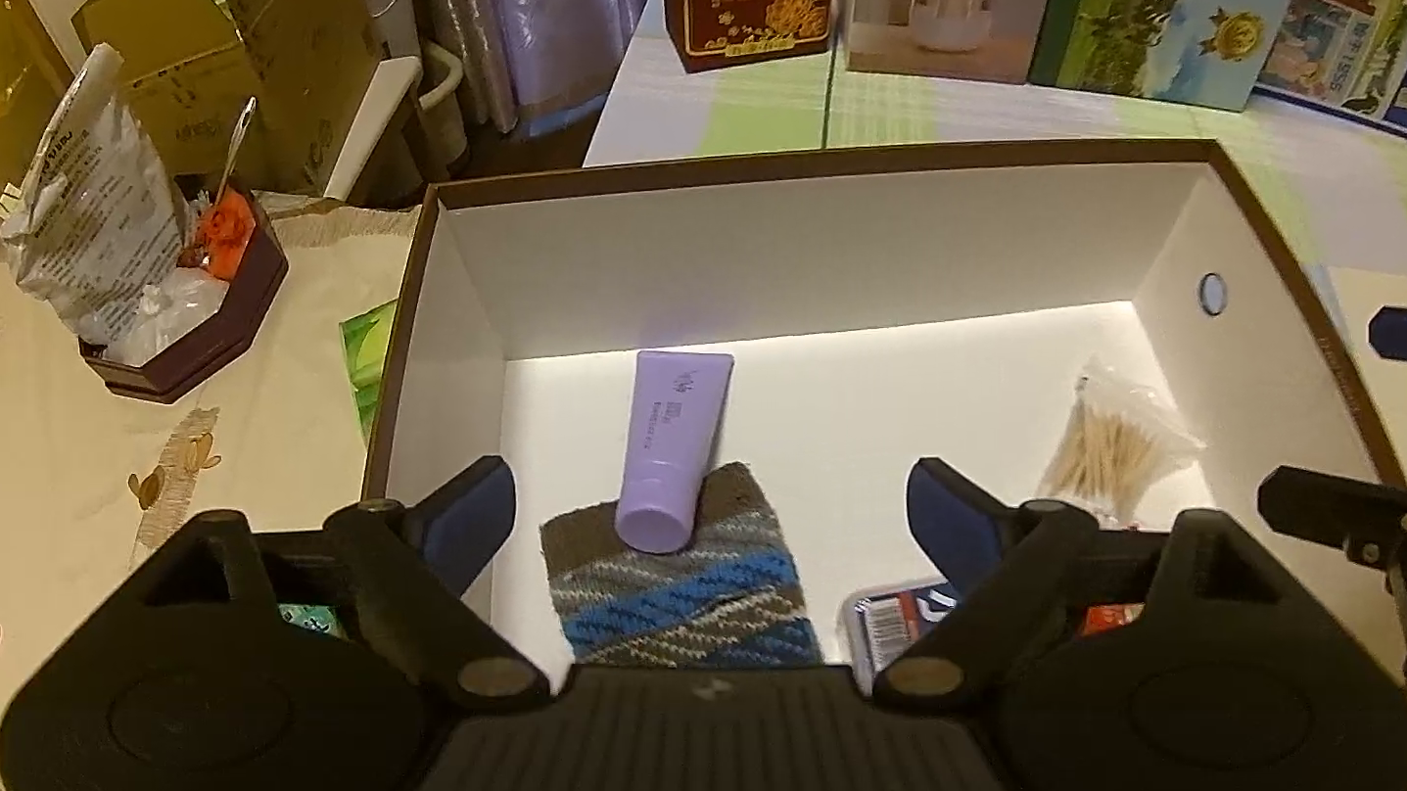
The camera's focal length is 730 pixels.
A gripper closing on the purple tube at (672, 443) needs an opening of about 3.5 cm.
The camera depth at the open box at (1318, 353) is 20.9 cm.
